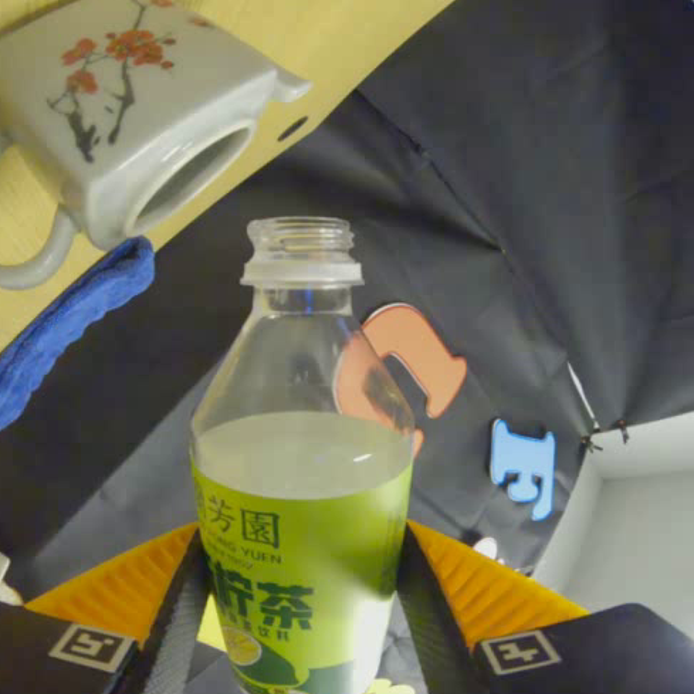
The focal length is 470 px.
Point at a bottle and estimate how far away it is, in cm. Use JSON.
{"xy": [304, 422], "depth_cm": 10.6}
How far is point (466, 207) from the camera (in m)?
0.781
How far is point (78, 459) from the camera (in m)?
0.606
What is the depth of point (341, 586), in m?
0.106
